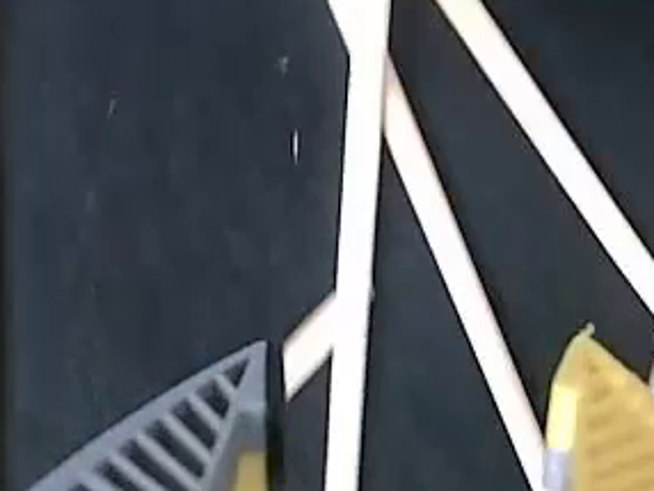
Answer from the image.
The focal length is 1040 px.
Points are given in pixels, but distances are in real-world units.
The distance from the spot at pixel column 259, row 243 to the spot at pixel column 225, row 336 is 1.9 centimetres.
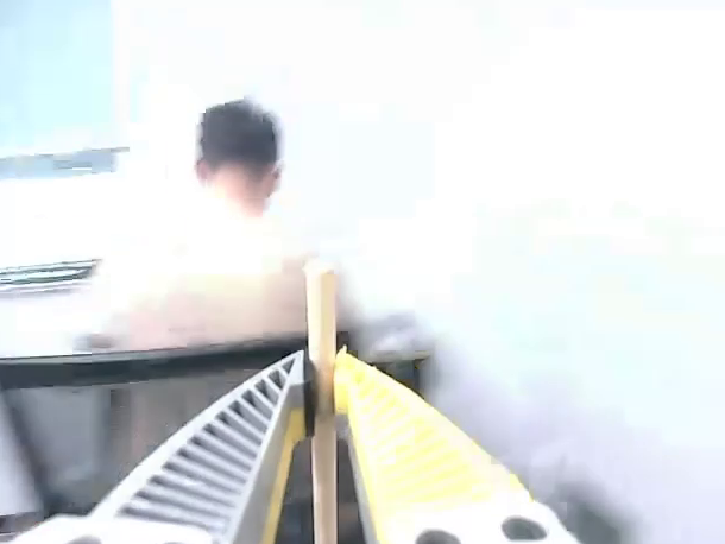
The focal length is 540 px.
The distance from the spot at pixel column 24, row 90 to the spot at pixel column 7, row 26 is 31.3 centimetres.
